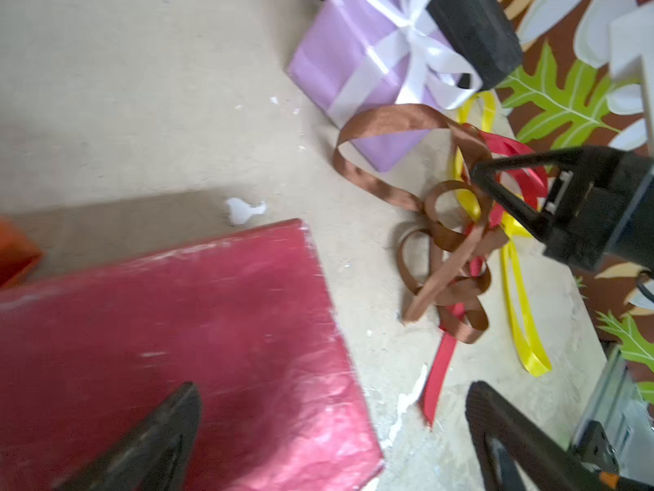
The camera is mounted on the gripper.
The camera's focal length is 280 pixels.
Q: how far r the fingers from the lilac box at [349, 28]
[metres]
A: Approx. 0.244 m
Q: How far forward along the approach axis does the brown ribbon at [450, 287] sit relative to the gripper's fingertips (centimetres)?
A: Approx. 18.6 cm
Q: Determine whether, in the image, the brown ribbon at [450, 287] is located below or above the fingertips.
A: Above
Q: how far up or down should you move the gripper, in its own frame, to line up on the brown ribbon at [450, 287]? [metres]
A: Down by 0.089 m
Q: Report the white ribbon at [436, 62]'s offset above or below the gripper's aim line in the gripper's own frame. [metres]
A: Up by 0.112 m
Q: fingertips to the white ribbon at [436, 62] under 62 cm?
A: Yes
